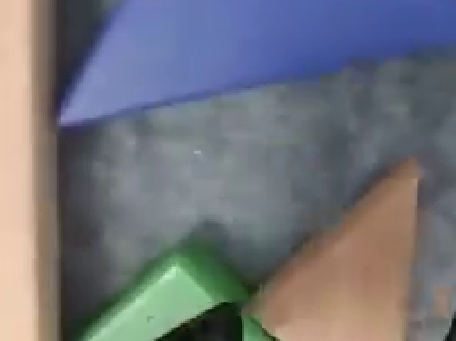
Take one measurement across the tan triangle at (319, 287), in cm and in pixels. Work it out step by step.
Real size ~ 2.3 cm
Edge pixels: (268, 283), (408, 295)
Size in pixels = sqrt((408 - 268)**2 + (295 - 283)**2) = 141 px
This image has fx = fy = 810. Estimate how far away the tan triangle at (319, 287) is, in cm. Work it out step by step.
Distance from the camera = focal length * real size / size in pixels = 810 * 2.3 / 141 = 13.2 cm
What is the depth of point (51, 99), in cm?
12.6
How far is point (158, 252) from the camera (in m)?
0.14
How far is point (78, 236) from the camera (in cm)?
13.6
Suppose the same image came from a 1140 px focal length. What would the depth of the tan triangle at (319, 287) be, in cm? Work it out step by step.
Distance from the camera = focal length * real size / size in pixels = 1140 * 2.3 / 141 = 18.6 cm
